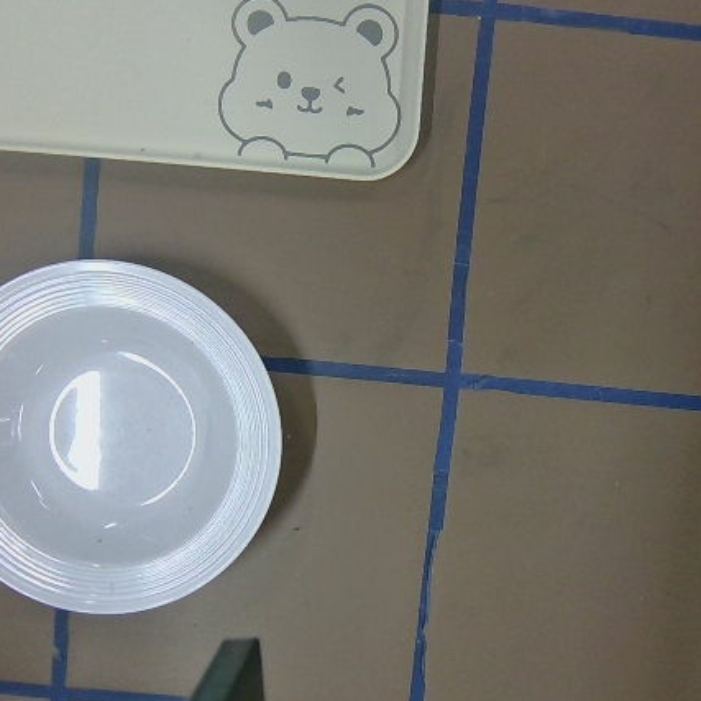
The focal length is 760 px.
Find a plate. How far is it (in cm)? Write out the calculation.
Location: (104, 434)
Endpoints: (100, 261), (100, 613)
Size in the image = 613 - 261 = 352 px
True size ≈ 22.3 cm
Distance = focal length * true size / size in the image = 760 * 22.3 / 352 = 48.1 cm
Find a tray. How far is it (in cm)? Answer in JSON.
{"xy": [104, 66], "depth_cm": 48.5}
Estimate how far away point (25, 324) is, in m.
0.47
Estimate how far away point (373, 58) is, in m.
0.49
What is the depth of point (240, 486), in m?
0.49
